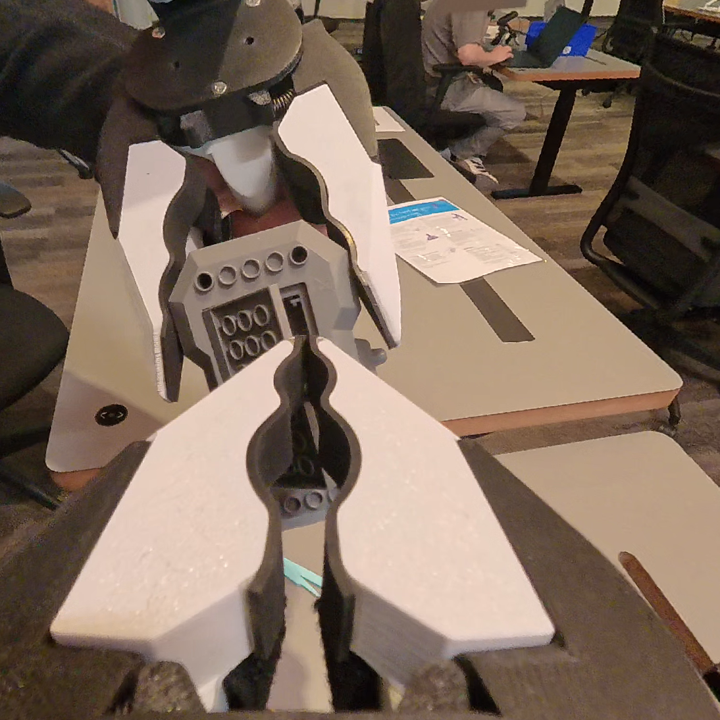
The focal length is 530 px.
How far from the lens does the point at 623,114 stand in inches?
191.09

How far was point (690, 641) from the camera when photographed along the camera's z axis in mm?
519

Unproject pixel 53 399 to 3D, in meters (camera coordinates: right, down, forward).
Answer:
(-1.047, 0.139, 1.673)

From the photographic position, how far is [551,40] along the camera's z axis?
3.01 meters

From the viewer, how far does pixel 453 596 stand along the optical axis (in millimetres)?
68

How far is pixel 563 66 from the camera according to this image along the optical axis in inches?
117.33

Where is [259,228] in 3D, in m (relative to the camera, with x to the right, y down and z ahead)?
(-0.050, -0.060, 0.247)

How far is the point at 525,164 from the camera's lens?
3.73 m

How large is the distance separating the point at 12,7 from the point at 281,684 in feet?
1.73

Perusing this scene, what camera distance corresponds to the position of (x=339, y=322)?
0.18 m

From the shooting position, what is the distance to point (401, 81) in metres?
2.77

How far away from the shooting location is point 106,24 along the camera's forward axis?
308 millimetres

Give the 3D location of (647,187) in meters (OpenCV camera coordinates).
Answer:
(0.829, -0.500, 1.717)
